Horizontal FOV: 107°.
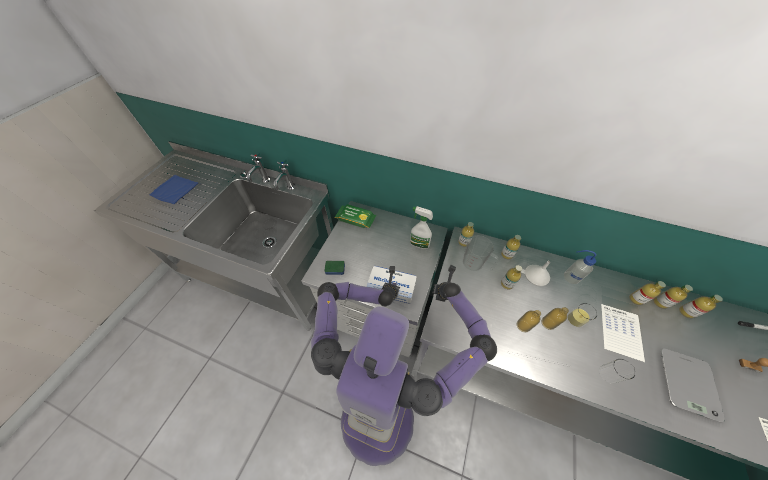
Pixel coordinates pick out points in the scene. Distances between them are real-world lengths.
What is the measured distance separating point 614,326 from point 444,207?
0.906m

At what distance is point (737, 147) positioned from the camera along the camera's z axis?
2.825 feet

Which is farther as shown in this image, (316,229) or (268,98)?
(316,229)

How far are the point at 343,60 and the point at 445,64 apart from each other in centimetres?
39.3

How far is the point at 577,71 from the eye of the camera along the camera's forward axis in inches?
33.86

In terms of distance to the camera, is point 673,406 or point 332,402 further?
point 332,402

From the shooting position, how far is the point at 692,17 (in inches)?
27.49

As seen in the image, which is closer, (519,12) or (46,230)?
(519,12)

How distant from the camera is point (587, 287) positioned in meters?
1.344

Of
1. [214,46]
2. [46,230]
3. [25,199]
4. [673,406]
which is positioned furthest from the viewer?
[46,230]

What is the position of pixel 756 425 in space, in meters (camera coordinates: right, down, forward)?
(1.330, 0.663, 1.021)

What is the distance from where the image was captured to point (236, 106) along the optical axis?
1.480m

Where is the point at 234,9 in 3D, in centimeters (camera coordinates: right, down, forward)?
(-57.2, -88.2, 109.3)

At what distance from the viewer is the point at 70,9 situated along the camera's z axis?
1385 millimetres

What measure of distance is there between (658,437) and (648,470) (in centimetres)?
25.1

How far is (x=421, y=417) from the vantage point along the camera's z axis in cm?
180.7

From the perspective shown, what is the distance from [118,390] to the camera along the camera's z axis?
1.905 m

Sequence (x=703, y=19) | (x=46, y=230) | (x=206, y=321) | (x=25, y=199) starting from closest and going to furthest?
(x=703, y=19), (x=25, y=199), (x=46, y=230), (x=206, y=321)

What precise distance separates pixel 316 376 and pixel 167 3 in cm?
209.9

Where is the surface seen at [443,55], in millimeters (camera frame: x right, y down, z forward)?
(199, -617, 957)

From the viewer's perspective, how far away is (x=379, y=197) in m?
1.611

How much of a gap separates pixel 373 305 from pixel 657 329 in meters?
1.228

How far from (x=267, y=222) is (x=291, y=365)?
1006 millimetres
